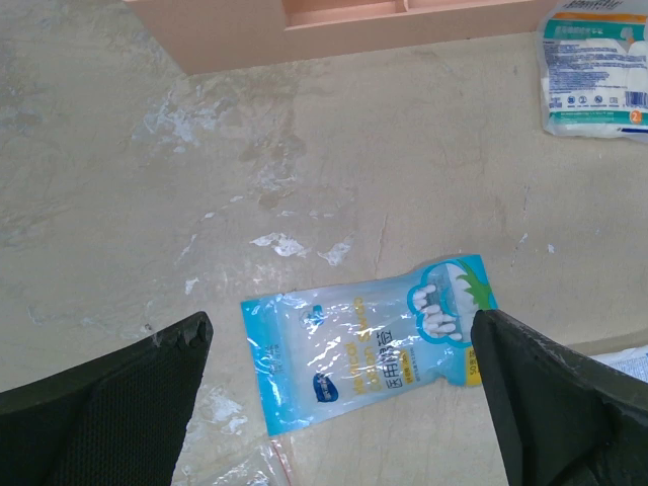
Question: Find the distance between the point at [522, 464] and the camera. Report lengths in centimeters.
Answer: approximately 11.0cm

Question: Need depth of the point at [463, 394] from the camera. Report lengths in centimeters.
Answer: approximately 30.1cm

Question: How far from the point at [366, 172] is the point at [489, 93] (centimeters)?
Answer: approximately 11.1cm

Question: Distance between the point at [463, 394] and the point at [13, 138] please
Report lengths in centimeters.
Answer: approximately 37.2cm

